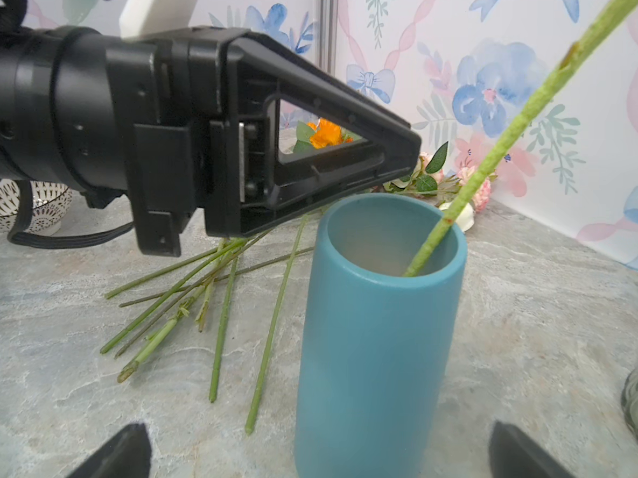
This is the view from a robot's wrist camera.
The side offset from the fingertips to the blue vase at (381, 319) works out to 2.8 centimeters to the right.
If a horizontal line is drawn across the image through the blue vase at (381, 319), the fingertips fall below it.
